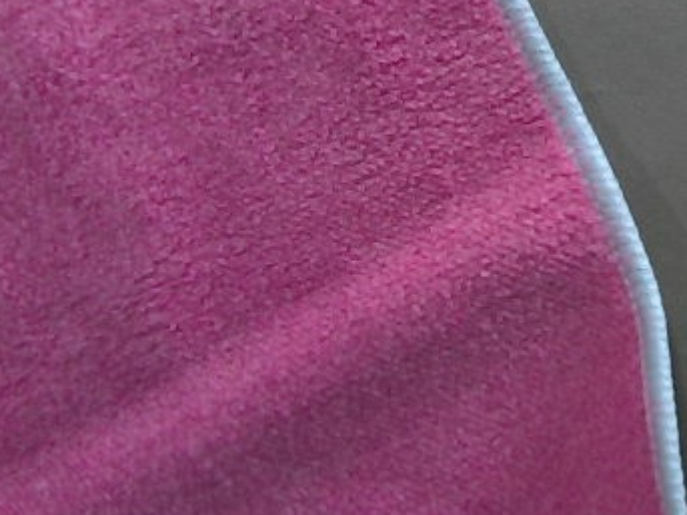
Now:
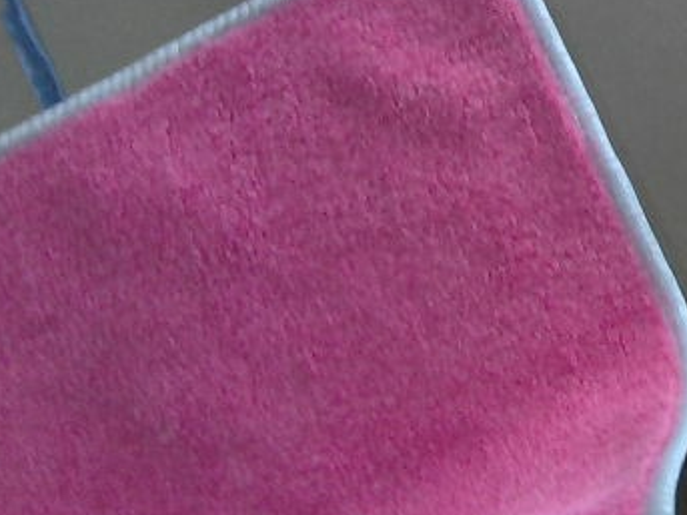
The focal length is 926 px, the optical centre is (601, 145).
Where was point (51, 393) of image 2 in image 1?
out of view
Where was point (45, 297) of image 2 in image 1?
out of view
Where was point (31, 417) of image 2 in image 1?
out of view
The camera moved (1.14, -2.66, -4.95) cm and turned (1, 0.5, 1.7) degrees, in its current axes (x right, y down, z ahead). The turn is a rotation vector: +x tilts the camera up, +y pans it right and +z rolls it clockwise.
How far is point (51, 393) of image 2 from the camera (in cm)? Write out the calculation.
Same point in image 1: out of view, so can't triangulate
Depth by eye: about 27.0 cm
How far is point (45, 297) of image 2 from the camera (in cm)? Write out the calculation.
Same point in image 1: out of view, so can't triangulate
Depth by eye: about 27.3 cm
